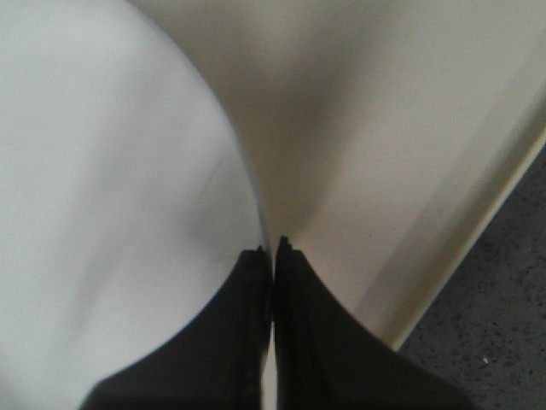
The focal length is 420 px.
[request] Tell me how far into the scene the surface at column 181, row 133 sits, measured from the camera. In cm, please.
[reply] Roughly 15.5 centimeters.
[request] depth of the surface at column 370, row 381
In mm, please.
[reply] About 62 millimeters from the camera.
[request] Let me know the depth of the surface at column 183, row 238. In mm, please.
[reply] That's 159 millimeters.
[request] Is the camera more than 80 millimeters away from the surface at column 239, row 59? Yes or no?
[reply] yes
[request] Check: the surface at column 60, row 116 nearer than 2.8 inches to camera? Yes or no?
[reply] no
